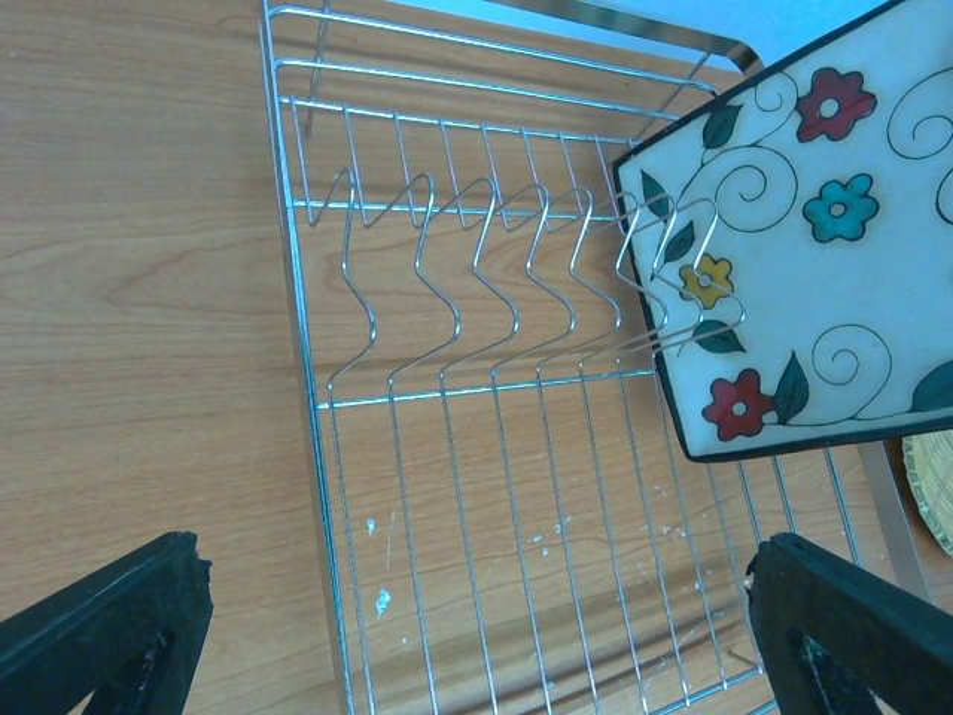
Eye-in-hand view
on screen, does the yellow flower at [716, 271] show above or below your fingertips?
Above.

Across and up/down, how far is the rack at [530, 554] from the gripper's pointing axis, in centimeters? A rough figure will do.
3cm to the right, then 17cm down.

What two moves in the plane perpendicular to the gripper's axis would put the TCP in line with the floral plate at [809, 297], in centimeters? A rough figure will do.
18cm to the right, then 3cm down.

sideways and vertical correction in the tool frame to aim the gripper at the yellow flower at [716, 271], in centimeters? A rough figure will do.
15cm to the right, then 3cm down.

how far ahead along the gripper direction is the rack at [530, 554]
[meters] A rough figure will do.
0.19m.

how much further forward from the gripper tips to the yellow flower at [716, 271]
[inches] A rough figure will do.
11in.

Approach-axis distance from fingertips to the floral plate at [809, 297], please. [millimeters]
239mm.

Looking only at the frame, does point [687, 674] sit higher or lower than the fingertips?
Lower.

